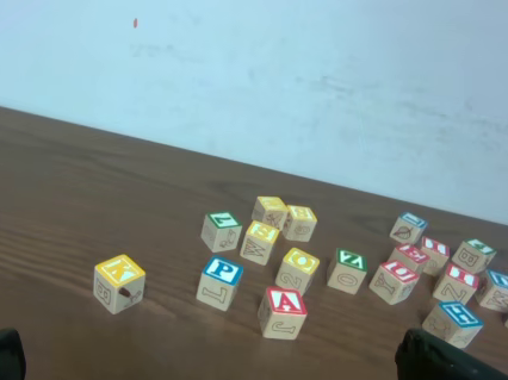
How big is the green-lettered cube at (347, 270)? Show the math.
Real size ≈ 4.0 cm
Endpoints: (341, 290), (353, 253)
Size in the image = √((353 − 341)² + (290 − 253)²) = 39 px
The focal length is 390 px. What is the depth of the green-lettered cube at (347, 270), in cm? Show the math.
Distance from the camera = focal length × real size / size in the image = 390 × 4.0 / 39 = 40.0 cm
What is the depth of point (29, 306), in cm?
29.8
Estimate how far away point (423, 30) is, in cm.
49.8
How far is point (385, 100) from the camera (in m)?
0.546
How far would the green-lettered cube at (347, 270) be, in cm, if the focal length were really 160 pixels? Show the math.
Distance from the camera = focal length × real size / size in the image = 160 × 4.0 / 39 = 16.4 cm
